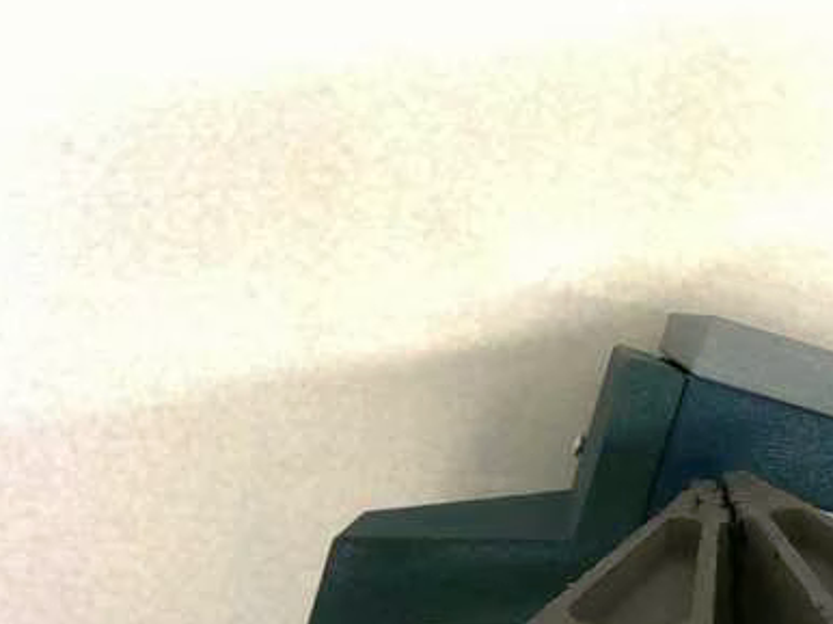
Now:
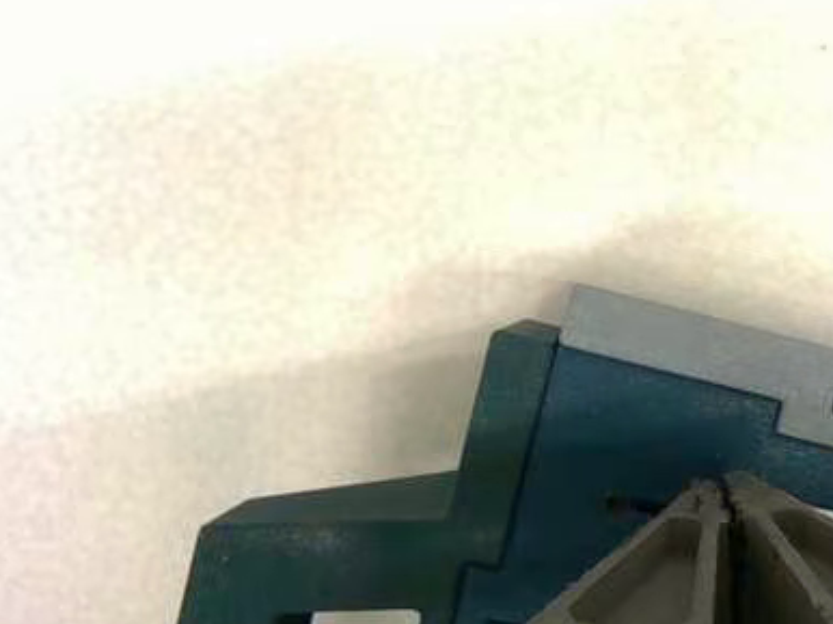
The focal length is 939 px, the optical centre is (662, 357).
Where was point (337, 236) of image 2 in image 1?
[432, 254]
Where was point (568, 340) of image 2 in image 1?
[701, 371]
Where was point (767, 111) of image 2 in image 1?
out of view
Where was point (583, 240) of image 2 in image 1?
[671, 269]
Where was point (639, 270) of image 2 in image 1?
[724, 301]
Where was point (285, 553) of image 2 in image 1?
[415, 567]
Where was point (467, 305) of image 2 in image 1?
[555, 327]
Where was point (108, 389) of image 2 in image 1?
[199, 395]
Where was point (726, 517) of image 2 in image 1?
on the gripper
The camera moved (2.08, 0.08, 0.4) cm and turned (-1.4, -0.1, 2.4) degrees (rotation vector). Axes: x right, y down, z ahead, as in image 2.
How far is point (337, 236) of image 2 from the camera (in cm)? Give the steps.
Same point in image 1: (432, 254)
Lens distortion: small
Corrected for the turn = (432, 254) rotated by (1.4, 0.1, -2.4) degrees = (428, 240)
Parallax in x = 428 - 337 = 91 px
Pixels from centre = 428 - 662 = -234 px
Depth = (focal length * move right - pixels from centre * move ahead) / parallax = (939 * 2.08 - (-234) * 0.4) / 91 = (1953.12 - (-93.6)) / 91 = 2046.72 / 91 = 22.5 cm
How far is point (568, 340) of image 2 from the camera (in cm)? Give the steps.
Same point in image 1: (701, 371)
Lens distortion: small
Corrected for the turn = (701, 371) rotated by (1.4, 0.1, -2.4) degrees = (703, 346)
Parallax in x = 703 - 568 = 135 px
Pixels from centre = 703 - 662 = 41 px
Depth = (focal length * move right - pixels from centre * move ahead) / parallax = (939 * 2.08 - 41 * 0.4) / 135 = (1953.12 - 16.4) / 135 = 1936.72 / 135 = 14.3 cm
